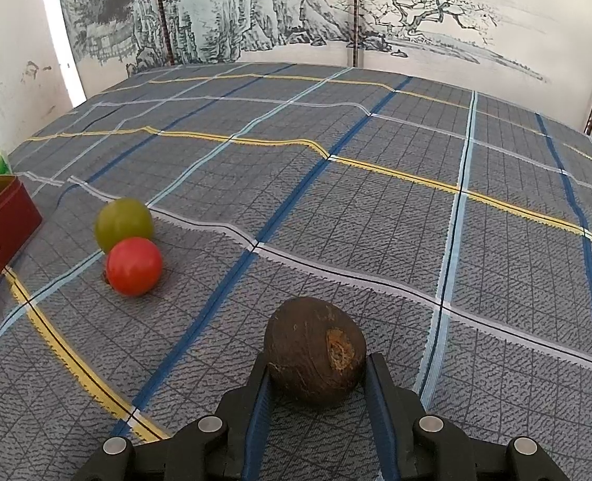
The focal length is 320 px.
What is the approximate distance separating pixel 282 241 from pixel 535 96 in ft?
1.933

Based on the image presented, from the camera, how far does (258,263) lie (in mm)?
168

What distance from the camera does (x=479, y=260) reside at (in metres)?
0.160

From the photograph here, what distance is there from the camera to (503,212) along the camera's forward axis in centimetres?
19.0

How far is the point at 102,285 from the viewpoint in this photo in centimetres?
16.5

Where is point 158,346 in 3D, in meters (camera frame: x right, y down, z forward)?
(-0.065, 0.047, 0.135)

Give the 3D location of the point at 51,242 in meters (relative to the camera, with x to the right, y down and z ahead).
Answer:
(-0.195, -0.005, 0.202)

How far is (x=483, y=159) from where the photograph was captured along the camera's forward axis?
0.810ft

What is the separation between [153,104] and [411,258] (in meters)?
0.444

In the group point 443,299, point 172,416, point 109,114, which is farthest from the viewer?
point 109,114

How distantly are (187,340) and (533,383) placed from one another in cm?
16.0

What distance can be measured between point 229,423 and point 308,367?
0.106 feet

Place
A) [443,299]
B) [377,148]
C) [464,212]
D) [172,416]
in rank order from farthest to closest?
[377,148], [464,212], [443,299], [172,416]

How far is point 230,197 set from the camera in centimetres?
21.5

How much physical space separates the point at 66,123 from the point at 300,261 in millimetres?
601

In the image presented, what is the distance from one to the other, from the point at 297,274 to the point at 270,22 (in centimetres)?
67.5

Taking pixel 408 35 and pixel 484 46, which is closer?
pixel 484 46

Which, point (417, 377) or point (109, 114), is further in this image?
point (109, 114)

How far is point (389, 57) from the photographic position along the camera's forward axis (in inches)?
21.99

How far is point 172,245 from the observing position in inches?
7.27

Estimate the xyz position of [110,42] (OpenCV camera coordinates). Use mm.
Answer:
(-583, -637, 740)

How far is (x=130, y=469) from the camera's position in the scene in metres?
0.057

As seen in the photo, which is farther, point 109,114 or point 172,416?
point 109,114
